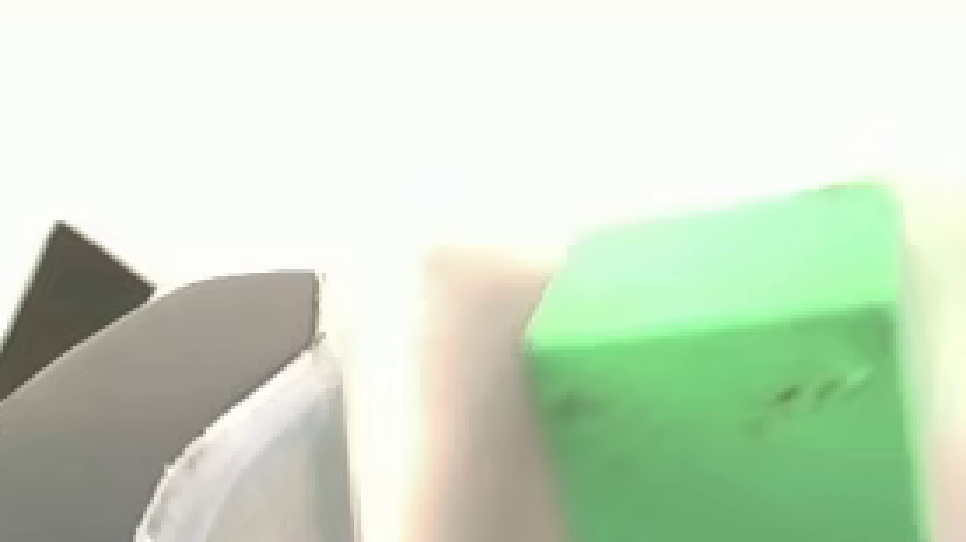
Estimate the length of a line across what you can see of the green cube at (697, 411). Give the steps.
Real span ≈ 3.9 cm
Opposite edges: (543, 425), (913, 393)
Span in the image = √((913 − 543)² + (425 − 393)²) = 371 px
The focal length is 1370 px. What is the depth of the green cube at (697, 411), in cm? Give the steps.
Depth = focal length × real span / span in the image = 1370 × 3.9 / 371 = 14.4 cm
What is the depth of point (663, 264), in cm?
16.5
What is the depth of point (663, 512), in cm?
15.8
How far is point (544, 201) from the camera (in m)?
0.189
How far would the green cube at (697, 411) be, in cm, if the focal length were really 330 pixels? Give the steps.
Depth = focal length × real span / span in the image = 330 × 3.9 / 371 = 3.5 cm
